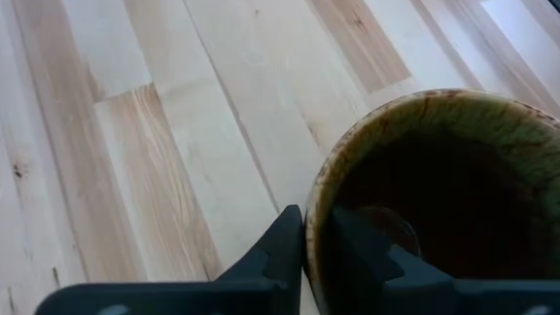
Prompt: In three-dimensional space, how far apart are the spot at pixel [205, 206] and the spot at pixel [79, 139] in inches? A rough figure will do. Reply in plain English.
Response: Straight-line distance, the spot at pixel [205, 206] to the spot at pixel [79, 139]: 4 inches.

Prompt: Of the spot at pixel [388, 62] and the spot at pixel [205, 206], which is a longer way from the camera? Use a full sentence.
Response: Given the spot at pixel [388, 62] and the spot at pixel [205, 206], the farther one from the lens is the spot at pixel [388, 62].

Prompt: How far off is the spot at pixel [298, 196] from whoever took this picture in inches? A rough figure will do. Use a full sentence.
Response: The spot at pixel [298, 196] is at a depth of 8 inches.

Prompt: the depth at the spot at pixel [193, 262] in inches? A rough figure will do. Use a full sentence.
Response: Measured from the camera, the spot at pixel [193, 262] is 7 inches away.

